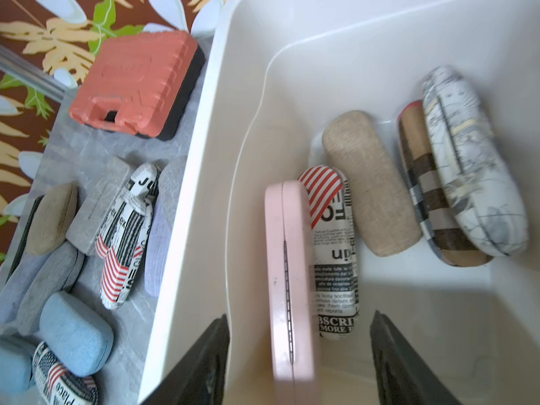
Tell me which is closer to the gripper: the plaid near <450, 243> or the storage box near <511, 328>. -> The plaid, it's closer.
